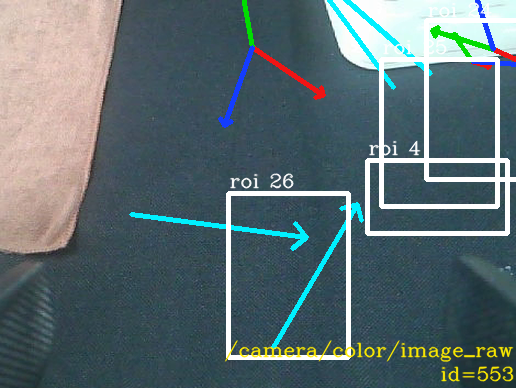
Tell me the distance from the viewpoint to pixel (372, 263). Estimated at 34.6 centimetres.
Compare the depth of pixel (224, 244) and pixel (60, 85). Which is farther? Pixel (60, 85) is more distant.
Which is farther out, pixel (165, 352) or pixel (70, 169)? pixel (70, 169)
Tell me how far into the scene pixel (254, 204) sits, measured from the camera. Its depth is about 36.9 centimetres.
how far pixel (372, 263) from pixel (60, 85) About 23.3 centimetres apart.
